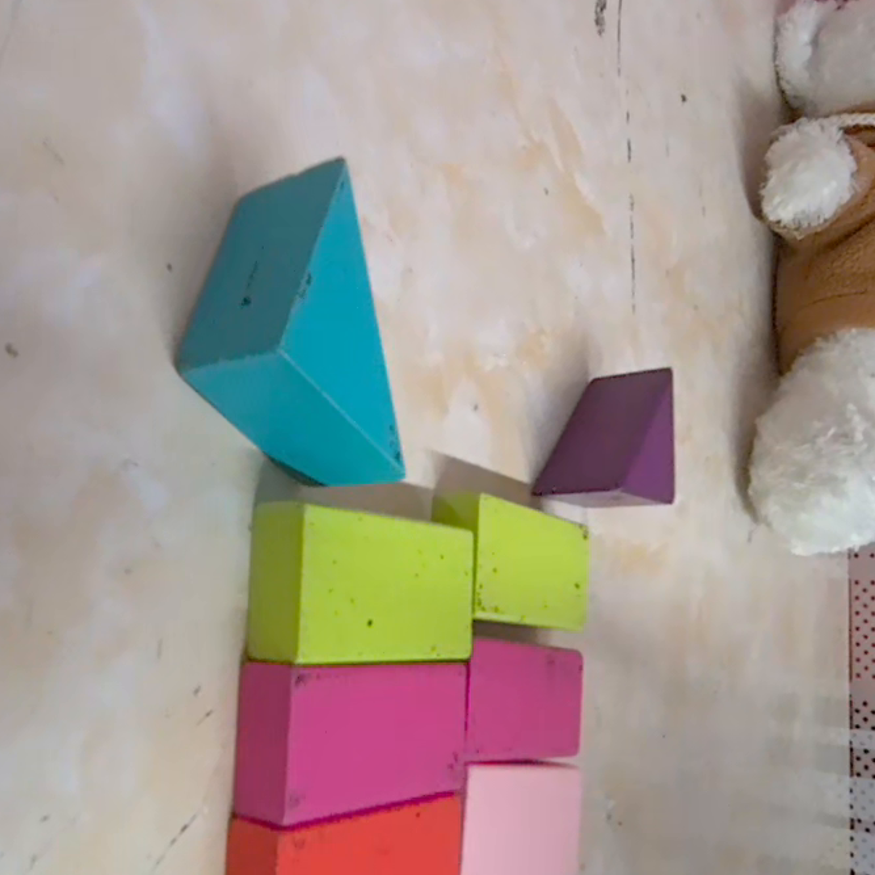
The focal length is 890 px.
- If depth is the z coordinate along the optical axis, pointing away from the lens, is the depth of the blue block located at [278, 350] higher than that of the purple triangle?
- no
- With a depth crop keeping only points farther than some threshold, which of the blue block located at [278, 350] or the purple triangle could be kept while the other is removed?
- the purple triangle
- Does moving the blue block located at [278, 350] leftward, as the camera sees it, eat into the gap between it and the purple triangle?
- no
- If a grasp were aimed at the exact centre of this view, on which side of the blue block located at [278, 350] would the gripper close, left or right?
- right
